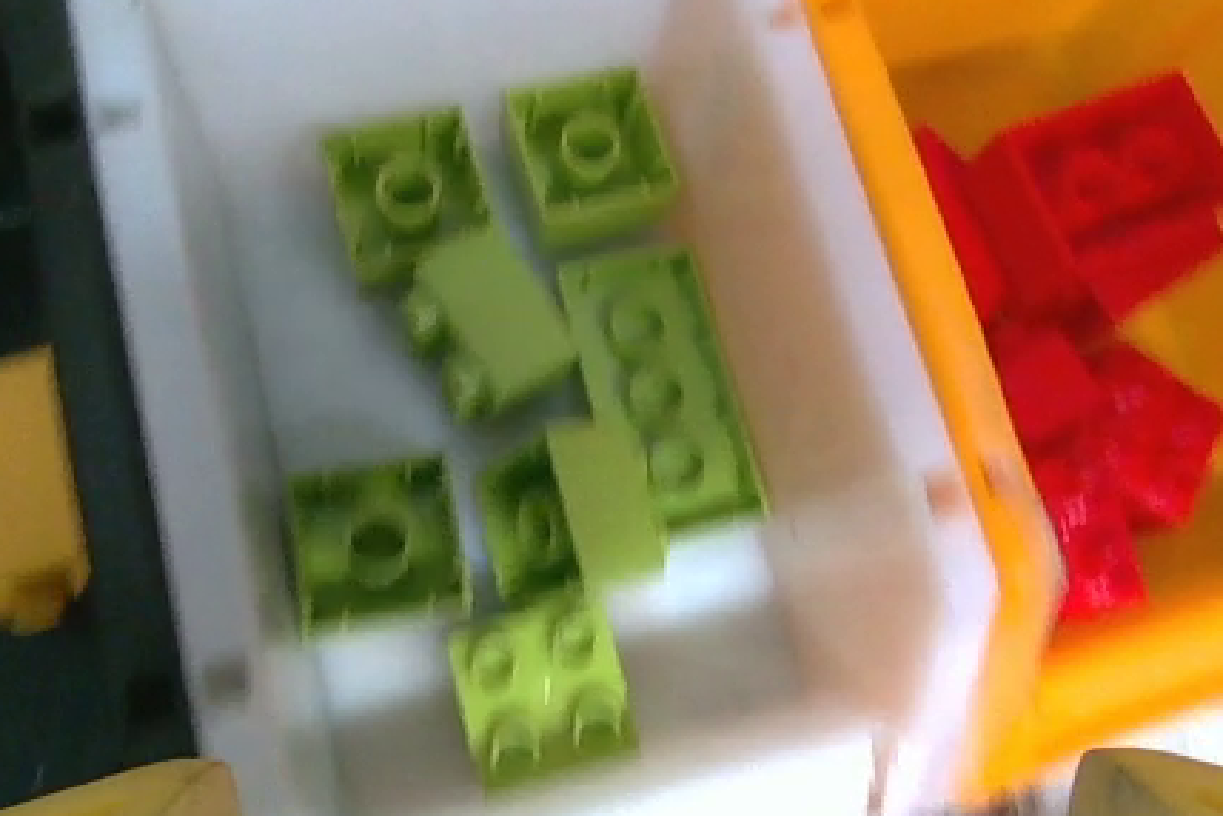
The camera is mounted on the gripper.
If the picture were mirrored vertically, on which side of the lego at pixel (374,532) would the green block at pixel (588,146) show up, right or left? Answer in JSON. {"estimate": "right"}
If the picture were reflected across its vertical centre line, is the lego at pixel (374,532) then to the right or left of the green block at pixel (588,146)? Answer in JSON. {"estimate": "right"}
